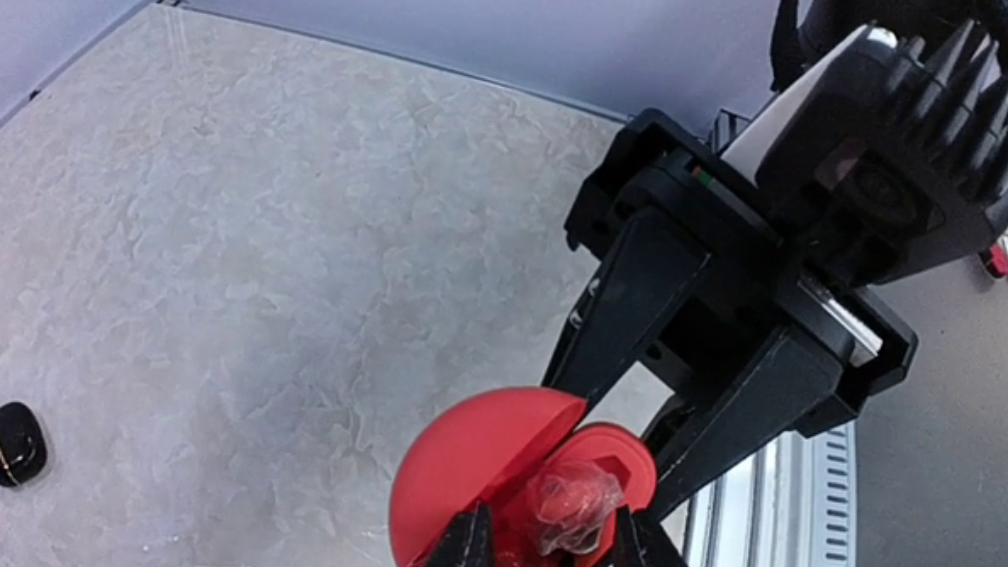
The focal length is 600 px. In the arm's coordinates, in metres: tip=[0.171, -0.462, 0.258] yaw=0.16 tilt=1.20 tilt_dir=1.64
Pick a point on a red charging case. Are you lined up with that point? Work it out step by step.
Red charging case: pixel (477, 455)
Where the gripper would land if it went straight down: (552, 534)
Offset right in the picture ≈ -0.013 m
Offset up in the picture ≈ 0.011 m
Picture right, in the arm's axes = (cos(yaw), sin(yaw)) = (cos(0.16), sin(0.16)) = (0.987, 0.159)
Picture up, in the arm's axes = (-sin(yaw), cos(yaw)) = (-0.159, 0.987)
Move = offset right × picture right + offset up × picture up = -0.013 × (0.987, 0.159) + 0.011 × (-0.159, 0.987) = (-0.015, 0.009) m
Target = tip + move = (0.171, -0.462) + (-0.015, 0.009) = (0.156, -0.453) m
Length of the move = √((-0.015)² + 0.009²) = 0.017 m
Lined up (within 0.02 m)? 0.017 < 0.02, so yes
